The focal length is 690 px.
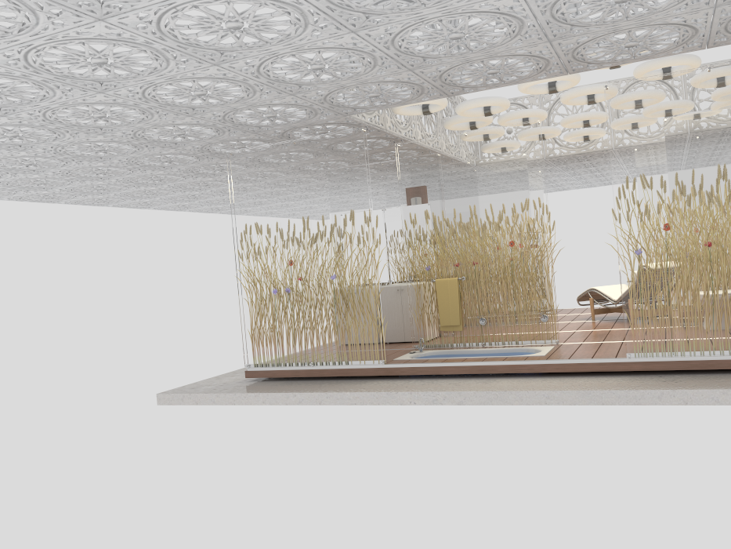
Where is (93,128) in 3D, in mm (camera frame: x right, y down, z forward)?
(-2870, -1542, 7315)

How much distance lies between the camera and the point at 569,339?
8.45 metres

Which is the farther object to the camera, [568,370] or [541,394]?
[568,370]

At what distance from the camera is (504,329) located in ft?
27.3

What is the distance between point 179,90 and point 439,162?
3.50m

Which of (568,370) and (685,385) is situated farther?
(568,370)

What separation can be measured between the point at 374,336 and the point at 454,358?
92cm

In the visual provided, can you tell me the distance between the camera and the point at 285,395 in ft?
24.1

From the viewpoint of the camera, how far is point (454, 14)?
4.88 m

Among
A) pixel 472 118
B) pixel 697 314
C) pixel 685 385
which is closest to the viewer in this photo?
pixel 685 385

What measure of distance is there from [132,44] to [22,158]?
175 inches

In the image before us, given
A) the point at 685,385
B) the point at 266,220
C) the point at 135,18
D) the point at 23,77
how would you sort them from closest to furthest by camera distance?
the point at 135,18 → the point at 23,77 → the point at 685,385 → the point at 266,220

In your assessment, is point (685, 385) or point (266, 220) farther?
point (266, 220)

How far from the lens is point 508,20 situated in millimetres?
5145

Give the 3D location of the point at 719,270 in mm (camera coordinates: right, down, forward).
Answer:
(3185, -32, 6268)

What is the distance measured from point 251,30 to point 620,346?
507 cm

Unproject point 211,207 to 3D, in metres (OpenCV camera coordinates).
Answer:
(-3.58, -1.56, 16.16)

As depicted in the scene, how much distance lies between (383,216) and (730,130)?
5017mm

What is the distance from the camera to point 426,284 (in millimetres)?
8693

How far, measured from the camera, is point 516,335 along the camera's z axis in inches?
326

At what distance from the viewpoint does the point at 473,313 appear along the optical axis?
27.8 ft

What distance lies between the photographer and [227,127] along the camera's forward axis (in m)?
7.85

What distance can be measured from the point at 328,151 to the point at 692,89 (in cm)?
368
